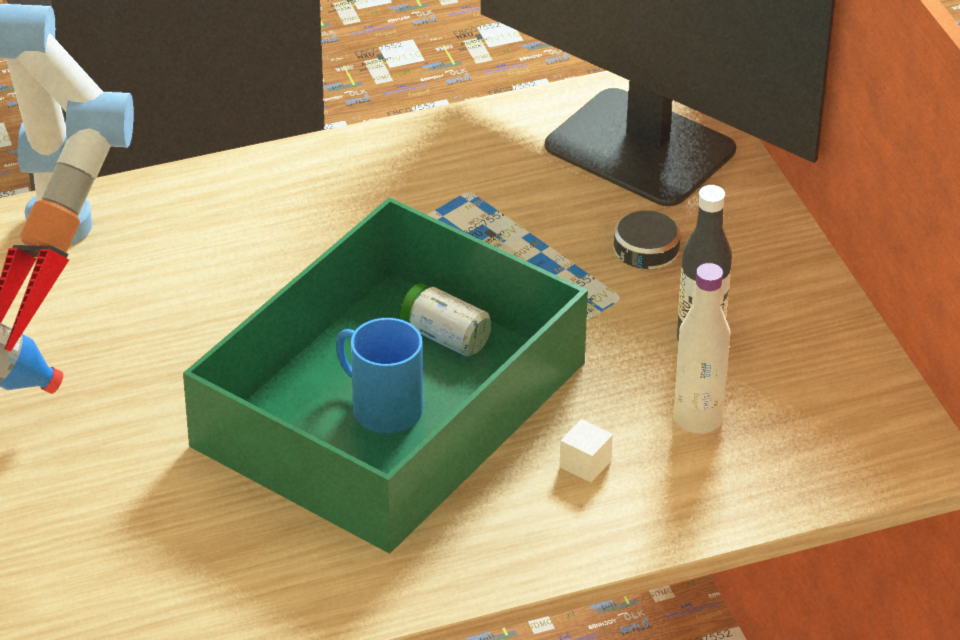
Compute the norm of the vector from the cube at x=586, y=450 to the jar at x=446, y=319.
0.27 m
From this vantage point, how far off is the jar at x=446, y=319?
3.53 m
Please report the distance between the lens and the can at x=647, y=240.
3.67 m
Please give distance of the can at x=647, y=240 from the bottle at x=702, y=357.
0.33 m
